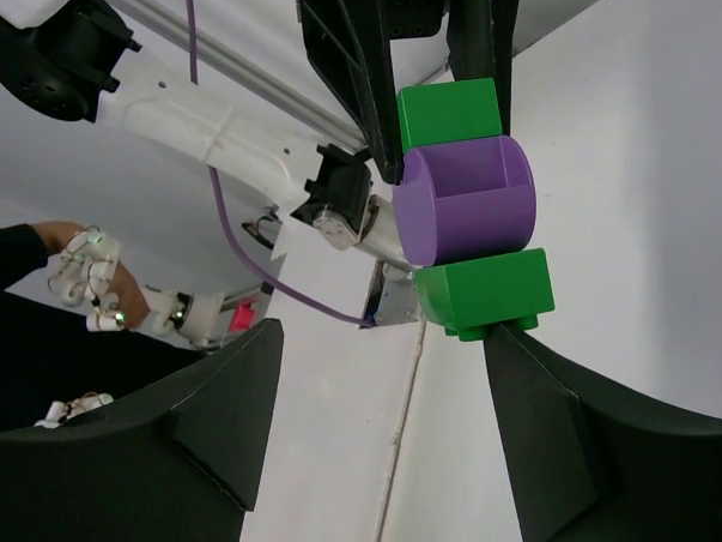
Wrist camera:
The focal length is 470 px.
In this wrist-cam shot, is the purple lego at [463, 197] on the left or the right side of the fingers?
I'm going with right.
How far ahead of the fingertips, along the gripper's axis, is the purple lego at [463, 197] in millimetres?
21 mm along the approach axis.
